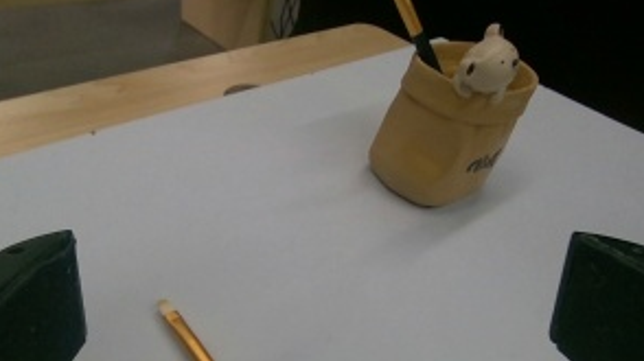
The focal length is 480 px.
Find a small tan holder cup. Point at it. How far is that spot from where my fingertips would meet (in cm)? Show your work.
Where the fingertips would meet: pixel (310, 267), depth ~ 11.2 cm
Small tan holder cup: pixel (443, 134), depth ~ 26.1 cm
Forward = object depth - fingertip depth = 26.1 - 11.2 = 14.9 cm
Right of the fingertips ~ 8.8 cm
Down from the fingertips ~ -6.5 cm
Total distance = sqrt(forward**2 + right**2 + down**2) = sqrt(14.9**2 + 8.8**2 + (-6.5)**2) = 18.5 cm
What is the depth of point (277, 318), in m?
0.219
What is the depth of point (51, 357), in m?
0.081
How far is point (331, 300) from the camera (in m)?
0.231
